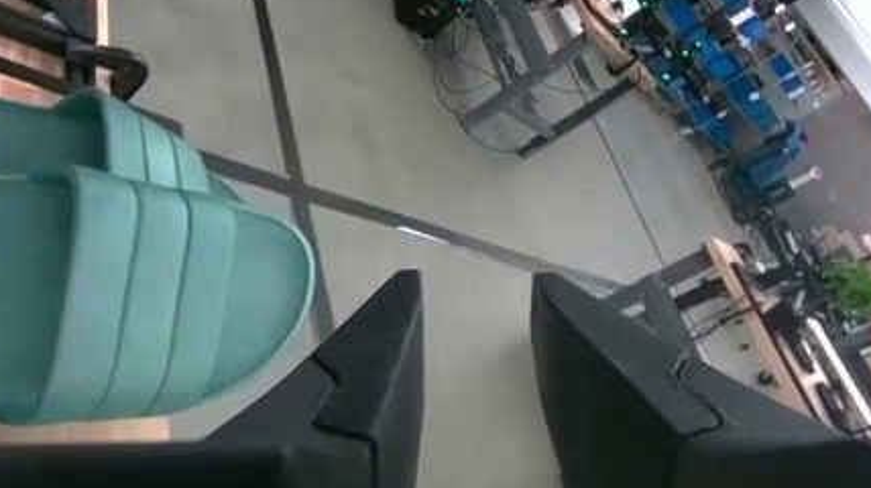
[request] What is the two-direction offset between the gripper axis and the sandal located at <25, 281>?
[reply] It's 17.2 centimetres left and 7.3 centimetres down in the gripper's frame.
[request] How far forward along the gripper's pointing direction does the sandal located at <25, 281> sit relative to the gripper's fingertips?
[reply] 13.5 centimetres ahead.
